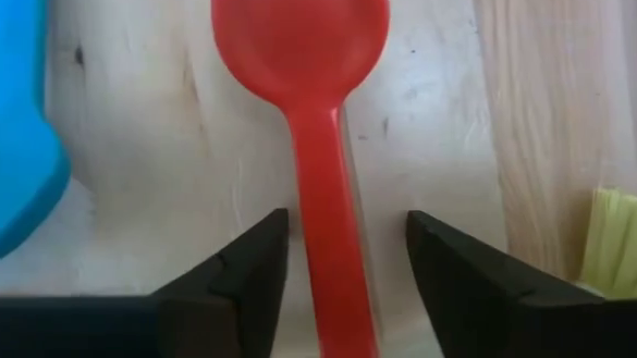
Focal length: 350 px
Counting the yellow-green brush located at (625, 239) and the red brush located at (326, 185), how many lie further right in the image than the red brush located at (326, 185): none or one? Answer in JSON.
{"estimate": "one"}

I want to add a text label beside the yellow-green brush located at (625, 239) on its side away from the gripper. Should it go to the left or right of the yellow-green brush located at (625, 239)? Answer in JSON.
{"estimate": "right"}

